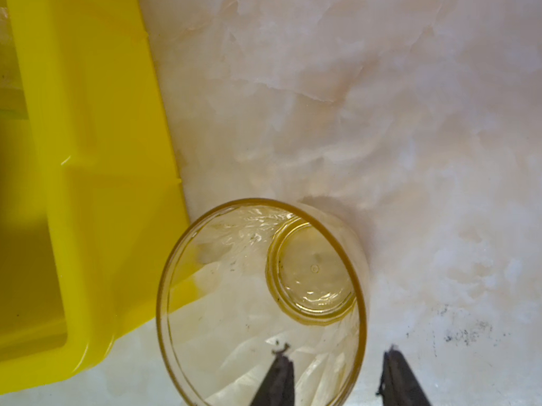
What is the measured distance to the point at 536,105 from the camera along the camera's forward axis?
0.560ft

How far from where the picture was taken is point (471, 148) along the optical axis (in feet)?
0.608

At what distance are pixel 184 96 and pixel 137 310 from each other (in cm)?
13.5

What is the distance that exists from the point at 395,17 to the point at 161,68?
0.537 ft

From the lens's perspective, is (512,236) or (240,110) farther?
(240,110)

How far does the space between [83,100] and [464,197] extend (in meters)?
0.196

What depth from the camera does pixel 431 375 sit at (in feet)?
0.657

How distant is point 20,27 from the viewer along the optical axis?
170 mm

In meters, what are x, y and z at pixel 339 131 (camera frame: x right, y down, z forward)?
(0.043, -0.042, 0.215)

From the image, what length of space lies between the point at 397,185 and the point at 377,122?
3.8 cm

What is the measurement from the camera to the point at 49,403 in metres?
0.307

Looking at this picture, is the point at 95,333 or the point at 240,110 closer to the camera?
the point at 95,333

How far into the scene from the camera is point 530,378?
0.180m

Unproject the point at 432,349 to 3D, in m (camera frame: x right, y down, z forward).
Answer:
(0.093, 0.078, 0.199)

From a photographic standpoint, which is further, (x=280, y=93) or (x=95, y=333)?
(x=280, y=93)

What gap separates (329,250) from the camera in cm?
21.8

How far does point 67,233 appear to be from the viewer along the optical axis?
6.39 inches
